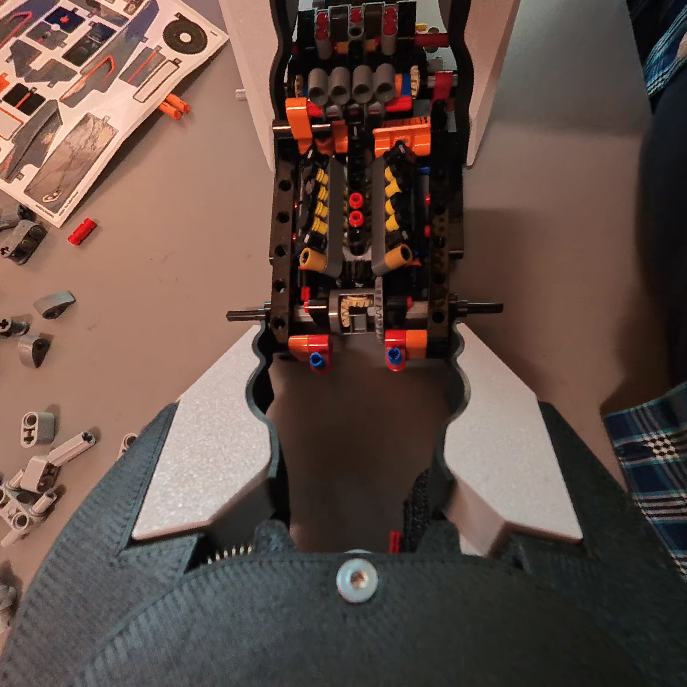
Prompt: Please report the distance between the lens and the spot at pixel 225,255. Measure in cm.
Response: 17.1

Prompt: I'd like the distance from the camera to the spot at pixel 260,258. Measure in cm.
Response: 16.9

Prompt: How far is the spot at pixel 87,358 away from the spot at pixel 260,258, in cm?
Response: 9.6

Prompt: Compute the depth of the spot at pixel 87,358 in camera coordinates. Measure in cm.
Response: 16.3

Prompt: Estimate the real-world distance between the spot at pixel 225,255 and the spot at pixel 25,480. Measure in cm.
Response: 13.1

